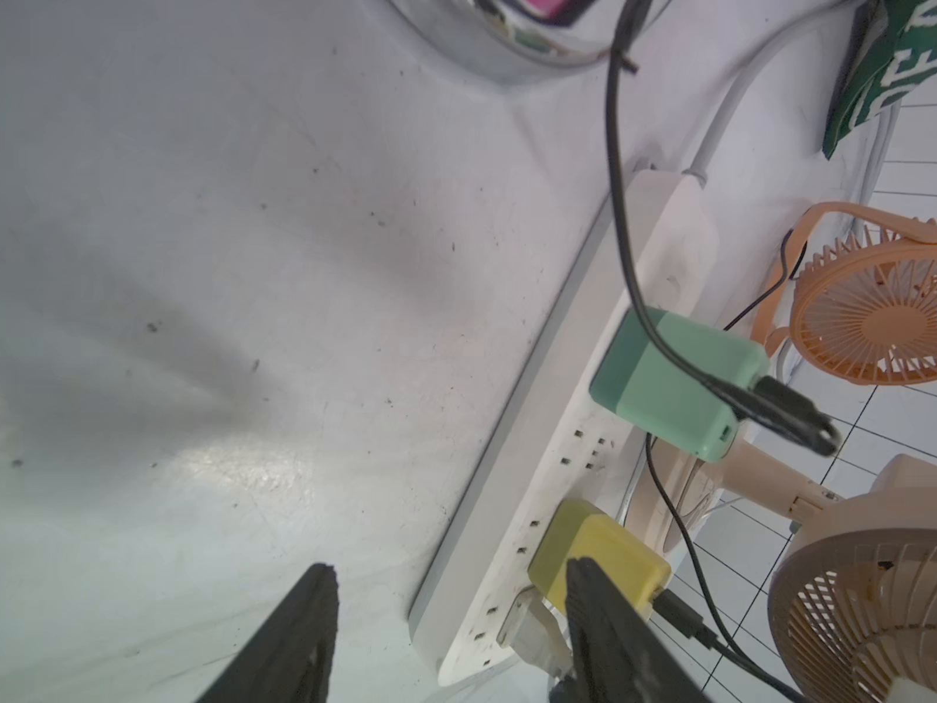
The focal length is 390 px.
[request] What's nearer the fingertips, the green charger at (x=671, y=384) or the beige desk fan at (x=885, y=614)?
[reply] the green charger
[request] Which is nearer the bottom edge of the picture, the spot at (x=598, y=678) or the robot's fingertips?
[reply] the spot at (x=598, y=678)
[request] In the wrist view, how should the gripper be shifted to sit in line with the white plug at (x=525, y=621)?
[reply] 0.051 m right; 0.125 m down
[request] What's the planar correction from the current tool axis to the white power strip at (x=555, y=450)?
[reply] 0.056 m right; 0.026 m down
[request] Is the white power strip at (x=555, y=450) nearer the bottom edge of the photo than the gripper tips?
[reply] no
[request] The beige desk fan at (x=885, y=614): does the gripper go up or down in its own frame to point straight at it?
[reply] down
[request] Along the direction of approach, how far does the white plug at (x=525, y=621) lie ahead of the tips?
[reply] 0.062 m
